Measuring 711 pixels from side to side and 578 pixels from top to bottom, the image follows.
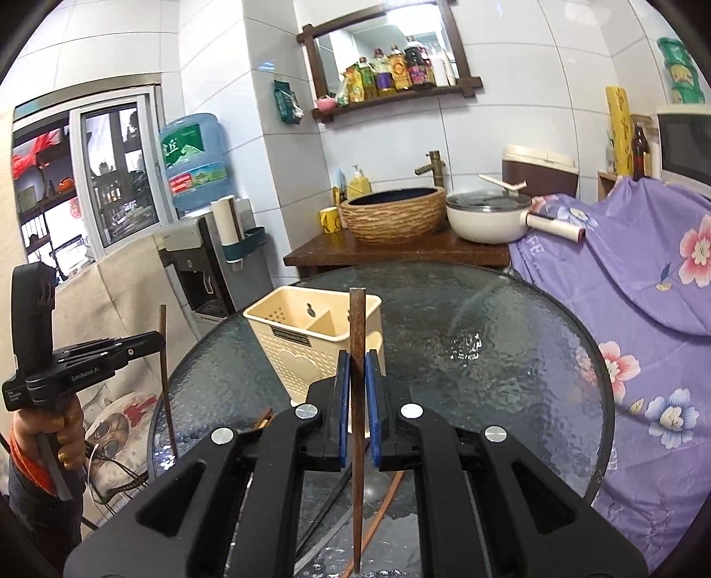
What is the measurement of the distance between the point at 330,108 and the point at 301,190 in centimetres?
41.0

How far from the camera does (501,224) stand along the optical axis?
26.13 inches

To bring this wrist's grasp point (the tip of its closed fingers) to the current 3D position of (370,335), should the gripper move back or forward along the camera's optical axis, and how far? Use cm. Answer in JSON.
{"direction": "forward", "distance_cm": 12.3}

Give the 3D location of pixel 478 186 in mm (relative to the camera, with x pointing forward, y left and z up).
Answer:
(1027, -523, 429)

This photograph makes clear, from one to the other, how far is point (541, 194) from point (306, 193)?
3.084 feet

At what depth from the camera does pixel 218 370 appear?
1.490ft

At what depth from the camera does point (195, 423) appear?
0.335 m

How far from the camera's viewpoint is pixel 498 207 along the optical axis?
0.655m

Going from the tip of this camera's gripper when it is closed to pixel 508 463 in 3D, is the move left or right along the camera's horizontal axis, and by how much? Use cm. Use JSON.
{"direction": "right", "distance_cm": 3.5}

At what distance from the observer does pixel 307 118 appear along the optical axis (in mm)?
1099

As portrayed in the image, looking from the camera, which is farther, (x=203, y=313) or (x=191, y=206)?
(x=203, y=313)

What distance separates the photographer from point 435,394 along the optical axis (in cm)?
32.7

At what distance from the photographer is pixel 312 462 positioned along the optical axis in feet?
0.199

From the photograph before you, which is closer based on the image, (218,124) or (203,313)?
(218,124)

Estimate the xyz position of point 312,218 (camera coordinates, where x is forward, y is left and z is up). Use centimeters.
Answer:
(118.6, 19.4, 30.3)

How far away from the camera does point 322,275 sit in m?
0.776

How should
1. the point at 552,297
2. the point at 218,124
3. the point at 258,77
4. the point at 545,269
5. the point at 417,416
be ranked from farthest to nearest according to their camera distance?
1. the point at 218,124
2. the point at 258,77
3. the point at 545,269
4. the point at 552,297
5. the point at 417,416

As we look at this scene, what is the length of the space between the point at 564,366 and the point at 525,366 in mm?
62

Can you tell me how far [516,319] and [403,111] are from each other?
3.290ft

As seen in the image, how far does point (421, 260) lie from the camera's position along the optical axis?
73.5cm

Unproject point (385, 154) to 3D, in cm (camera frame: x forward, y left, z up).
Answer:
(113.1, -13.7, 59.6)

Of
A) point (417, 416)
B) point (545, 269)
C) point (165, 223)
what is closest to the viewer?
point (417, 416)

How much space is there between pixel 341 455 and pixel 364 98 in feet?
4.016

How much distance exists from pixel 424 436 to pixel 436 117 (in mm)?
1216

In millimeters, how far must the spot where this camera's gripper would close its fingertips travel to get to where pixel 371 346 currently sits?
134

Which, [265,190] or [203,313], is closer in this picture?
[265,190]

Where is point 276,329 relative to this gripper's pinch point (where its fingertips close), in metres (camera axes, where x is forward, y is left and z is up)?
(0.131, 0.079, -0.005)
